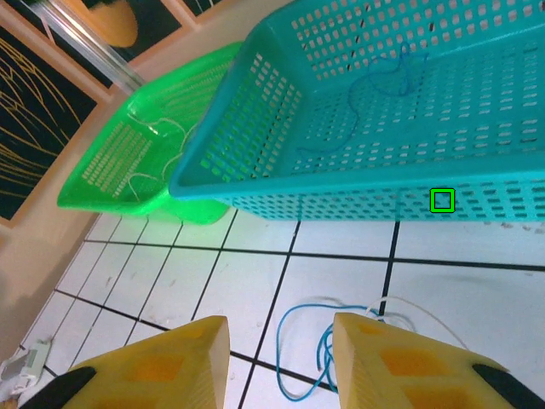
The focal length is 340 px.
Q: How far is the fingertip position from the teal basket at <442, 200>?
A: 16cm.
